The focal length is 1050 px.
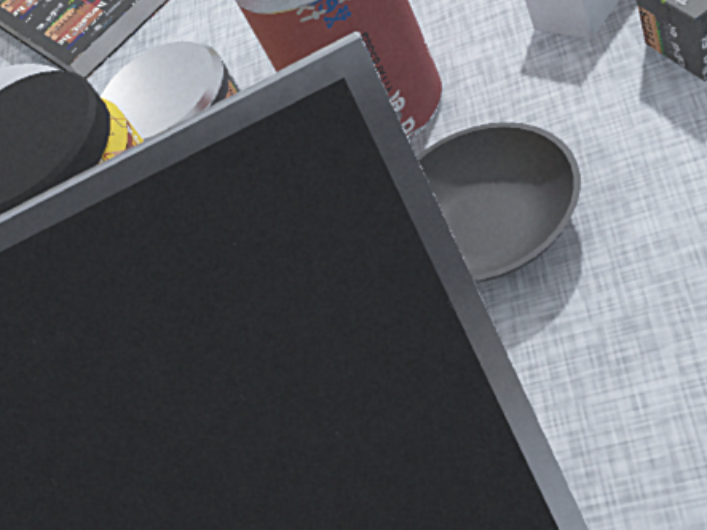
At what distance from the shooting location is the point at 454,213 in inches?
20.09

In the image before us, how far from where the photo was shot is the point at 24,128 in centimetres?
41.7

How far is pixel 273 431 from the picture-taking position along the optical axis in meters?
0.345

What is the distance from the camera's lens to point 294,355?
0.336 metres

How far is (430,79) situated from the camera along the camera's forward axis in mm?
546
